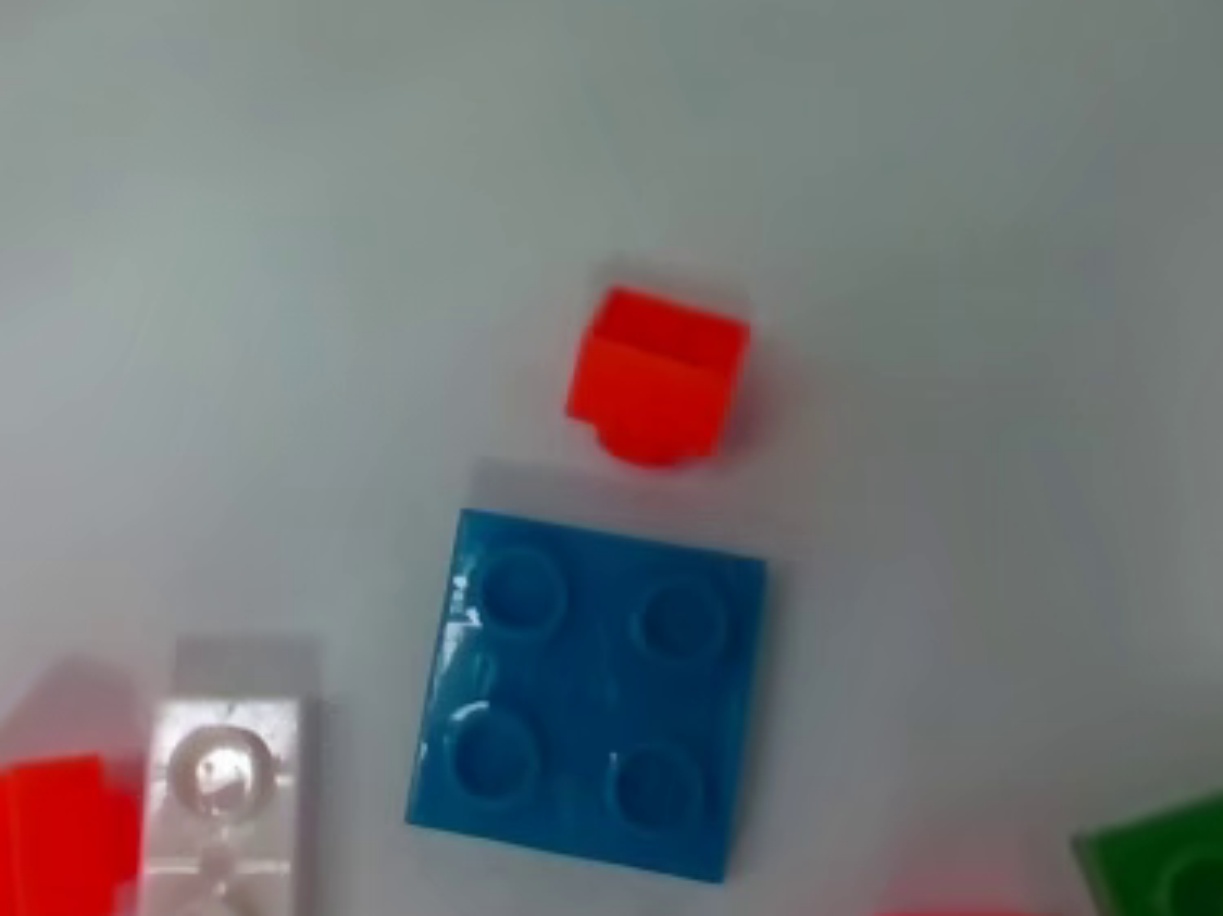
Q1. What width must the gripper clear to close on the red block at (660, 360)? Reply in plain English.
A1. Roughly 0.6 inches.

Q2. what is distance between the white block at (223, 757) and the red block at (660, 360)
Reply in plain English.
A2. 2.3 inches or so.

Q3. the depth at the red block at (660, 360)? Reply in plain English.
A3. Looks like 7.7 inches.

Q4. Depth estimate for the white block at (223, 757), please. Reply in plain English.
A4. I'd estimate 7.8 inches.

